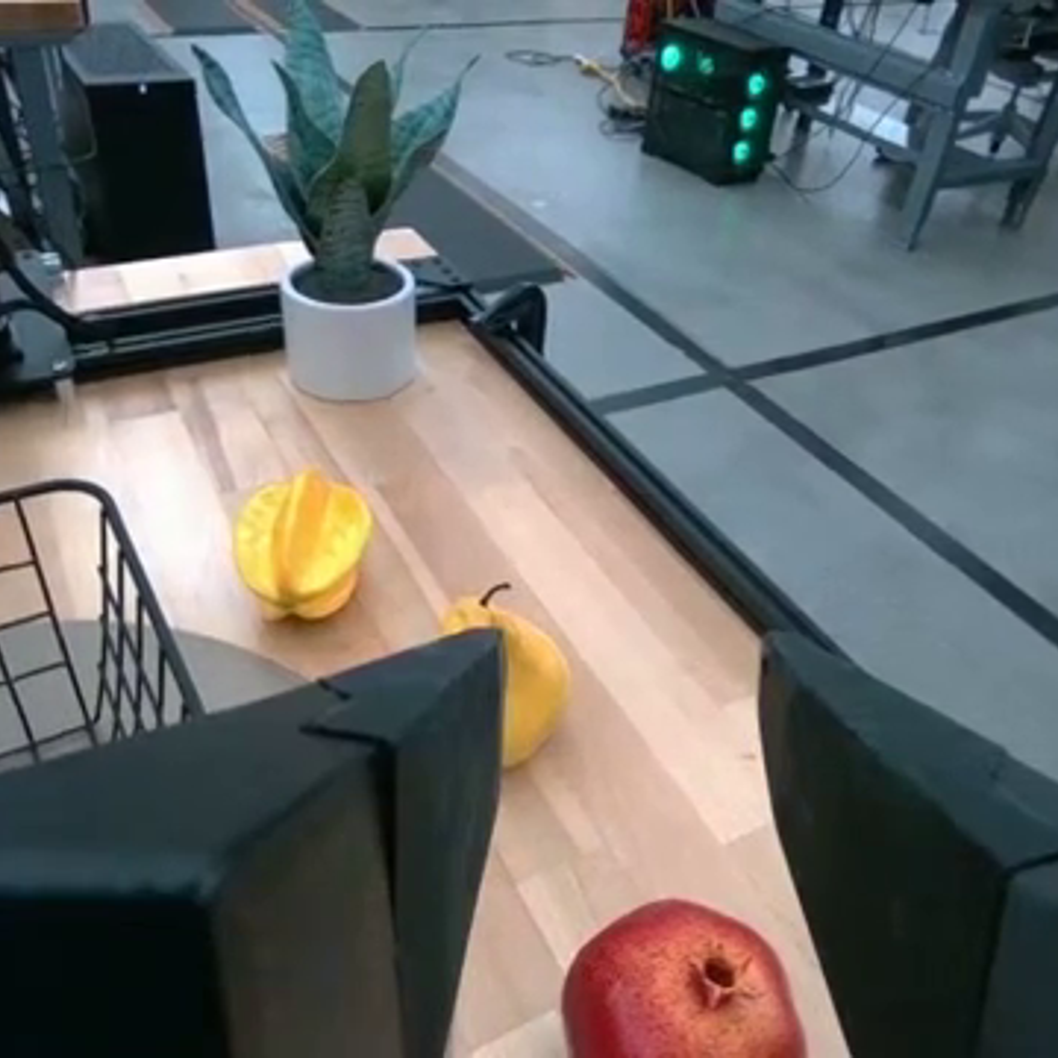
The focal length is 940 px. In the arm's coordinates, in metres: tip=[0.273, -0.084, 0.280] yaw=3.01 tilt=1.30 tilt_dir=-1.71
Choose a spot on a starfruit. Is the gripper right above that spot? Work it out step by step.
Starfruit: at (307, 524)
Where the gripper would land: below the picture
Gap right in the picture ≈ -0.120 m
Gap up in the picture ≈ 0.326 m
Picture right, in the arm's axes = (cos(yaw), sin(yaw)) = (cos(3.01), sin(3.01)) = (-0.991, 0.131)
Picture up, in the arm's axes = (-sin(yaw), cos(yaw)) = (-0.131, -0.991)
Move = gap right * picture right + gap up * picture up = -0.120 * (-0.991, 0.131) + 0.326 * (-0.131, -0.991) = (0.076, -0.339) m
New position = tip + move = (0.273, -0.084) + (0.076, -0.339) = (0.349, -0.423) m
Length of the move = sqrt(0.076^2 + (-0.339)^2) = 0.347 m
Lined up (within 0.02 m)? 0.347 >= 0.02, so no
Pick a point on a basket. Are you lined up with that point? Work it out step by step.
Basket: at (24, 674)
Where the gripper would land: below the picture
Gap right in the picture ≈ -0.230 m
Gap up in the picture ≈ 0.226 m
Picture right, in the arm's axes = (cos(yaw), sin(yaw)) = (cos(3.01), sin(3.01)) = (-0.991, 0.131)
Picture up, in the arm's axes = (-sin(yaw), cos(yaw)) = (-0.131, -0.991)
Move = gap right * picture right + gap up * picture up = -0.230 * (-0.991, 0.131) + 0.226 * (-0.131, -0.991) = (0.198, -0.254) m
New position = tip + move = (0.273, -0.084) + (0.198, -0.254) = (0.471, -0.338) m
Length of the move = sqrt(0.198^2 + (-0.254)^2) = 0.322 m
Lined up (within 0.02 m)? 0.322 >= 0.02, so no
